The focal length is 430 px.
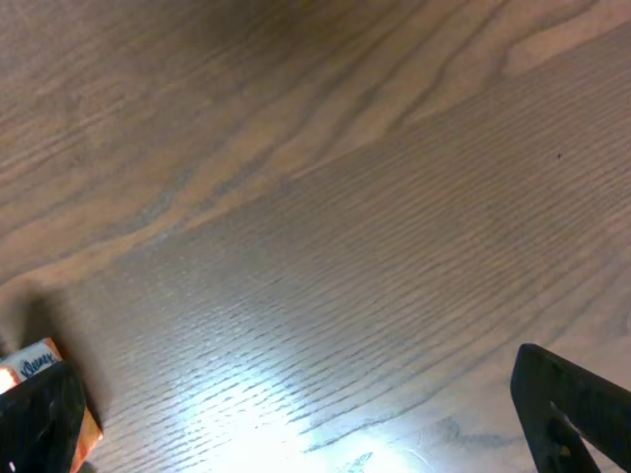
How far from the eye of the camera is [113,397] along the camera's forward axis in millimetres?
266

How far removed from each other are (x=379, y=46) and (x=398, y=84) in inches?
1.02

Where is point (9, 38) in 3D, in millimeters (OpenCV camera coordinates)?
(-187, -121, 246)

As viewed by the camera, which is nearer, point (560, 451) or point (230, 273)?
point (560, 451)

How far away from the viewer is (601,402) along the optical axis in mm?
72

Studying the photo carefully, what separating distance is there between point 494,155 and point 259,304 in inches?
6.80

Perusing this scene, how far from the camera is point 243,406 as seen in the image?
0.892ft

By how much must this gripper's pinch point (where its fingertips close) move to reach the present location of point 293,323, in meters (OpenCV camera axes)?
(-0.007, 0.021, 0.175)

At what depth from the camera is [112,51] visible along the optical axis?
0.250 meters

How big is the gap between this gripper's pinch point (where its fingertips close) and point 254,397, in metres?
0.193

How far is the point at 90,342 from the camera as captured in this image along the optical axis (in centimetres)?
26.2

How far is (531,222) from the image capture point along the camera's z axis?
0.275 meters

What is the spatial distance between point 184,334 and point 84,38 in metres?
0.193

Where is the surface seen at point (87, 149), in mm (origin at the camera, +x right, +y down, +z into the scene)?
(-141, -54, 254)

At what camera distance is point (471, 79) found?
0.873 feet

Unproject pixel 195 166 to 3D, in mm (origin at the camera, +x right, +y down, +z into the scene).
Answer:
(-74, -43, 259)

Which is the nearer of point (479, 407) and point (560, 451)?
point (560, 451)

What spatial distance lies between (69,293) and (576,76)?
1.126 feet

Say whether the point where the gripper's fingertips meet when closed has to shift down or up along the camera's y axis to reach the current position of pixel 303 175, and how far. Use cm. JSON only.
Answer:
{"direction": "up", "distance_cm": 7.2}

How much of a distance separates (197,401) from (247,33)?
9.16 inches

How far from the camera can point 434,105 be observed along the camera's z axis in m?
0.266

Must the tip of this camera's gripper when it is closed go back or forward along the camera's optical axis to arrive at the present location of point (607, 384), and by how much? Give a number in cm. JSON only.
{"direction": "back", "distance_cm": 1.9}

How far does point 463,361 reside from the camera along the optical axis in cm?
27.9

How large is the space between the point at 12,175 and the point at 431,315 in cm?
27.7
